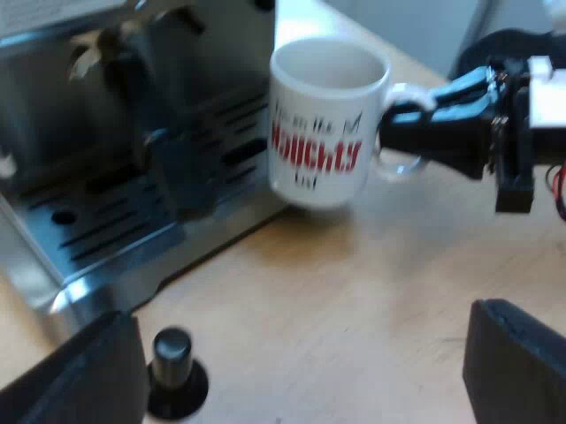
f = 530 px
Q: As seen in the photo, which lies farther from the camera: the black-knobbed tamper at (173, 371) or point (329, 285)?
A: point (329, 285)
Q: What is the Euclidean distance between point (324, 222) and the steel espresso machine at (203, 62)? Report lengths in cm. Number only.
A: 18.6
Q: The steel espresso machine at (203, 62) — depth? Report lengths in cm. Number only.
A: 48.7
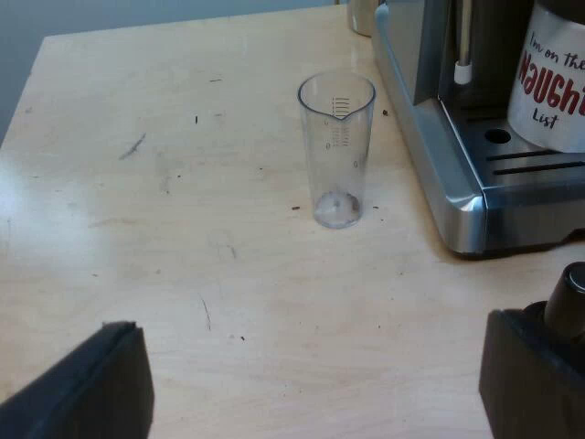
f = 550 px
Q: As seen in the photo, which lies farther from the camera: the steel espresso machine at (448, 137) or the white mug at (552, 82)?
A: steel espresso machine
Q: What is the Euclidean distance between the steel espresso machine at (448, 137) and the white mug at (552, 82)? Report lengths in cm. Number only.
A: 8.2
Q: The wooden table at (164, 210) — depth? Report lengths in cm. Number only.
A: 46.6
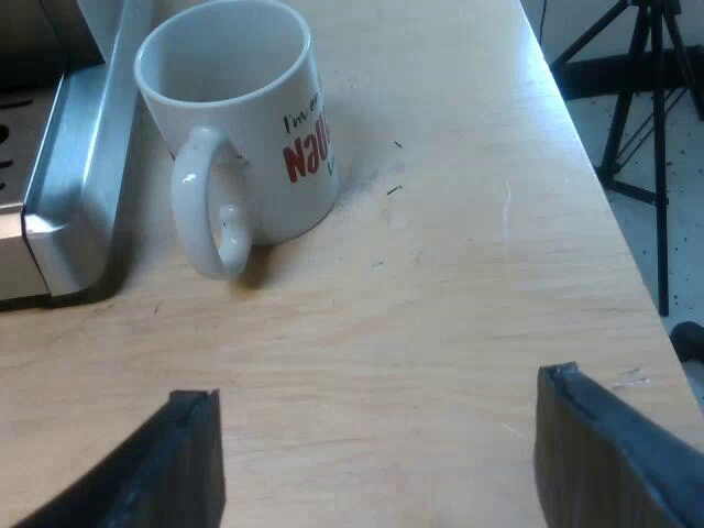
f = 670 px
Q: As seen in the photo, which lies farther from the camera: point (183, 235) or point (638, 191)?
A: point (638, 191)
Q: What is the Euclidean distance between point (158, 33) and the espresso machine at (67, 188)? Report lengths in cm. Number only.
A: 8.6
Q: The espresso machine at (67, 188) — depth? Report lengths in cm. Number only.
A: 32.4
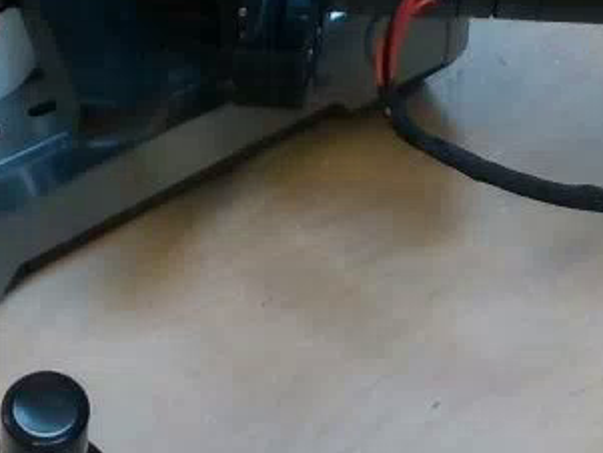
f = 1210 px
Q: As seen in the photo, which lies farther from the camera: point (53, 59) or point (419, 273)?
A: point (419, 273)
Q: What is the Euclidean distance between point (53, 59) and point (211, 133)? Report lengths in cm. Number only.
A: 20.1
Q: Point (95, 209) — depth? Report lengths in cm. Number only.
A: 42.3
